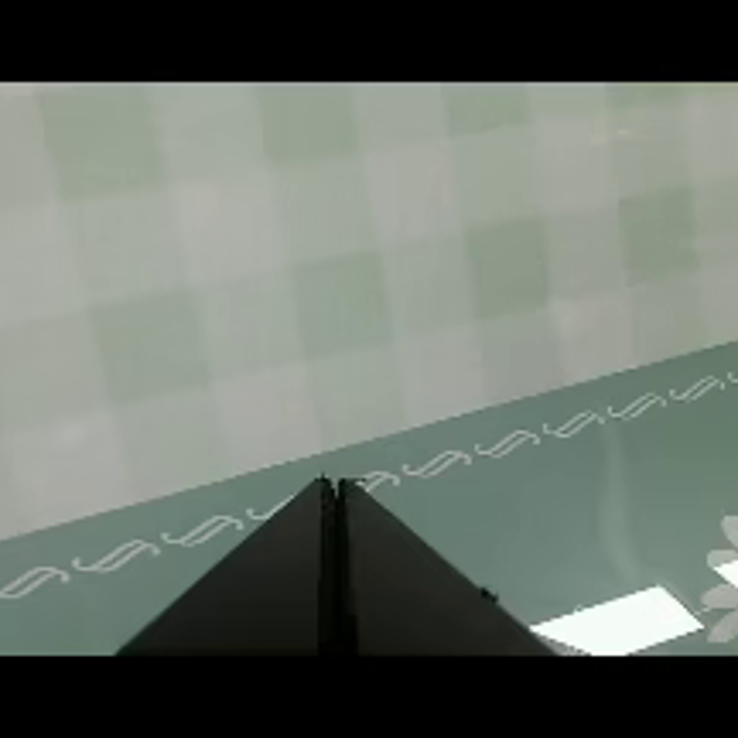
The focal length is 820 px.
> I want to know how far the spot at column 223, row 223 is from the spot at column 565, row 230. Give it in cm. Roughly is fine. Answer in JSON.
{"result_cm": 15}
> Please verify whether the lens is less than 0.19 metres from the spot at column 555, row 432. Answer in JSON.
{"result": false}
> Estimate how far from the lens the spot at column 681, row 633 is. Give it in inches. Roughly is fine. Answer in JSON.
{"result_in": 16}
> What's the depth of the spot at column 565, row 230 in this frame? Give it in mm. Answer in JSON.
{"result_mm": 370}
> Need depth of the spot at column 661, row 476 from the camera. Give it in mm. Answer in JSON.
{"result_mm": 403}
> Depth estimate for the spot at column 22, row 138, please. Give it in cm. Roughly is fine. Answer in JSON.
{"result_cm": 29}
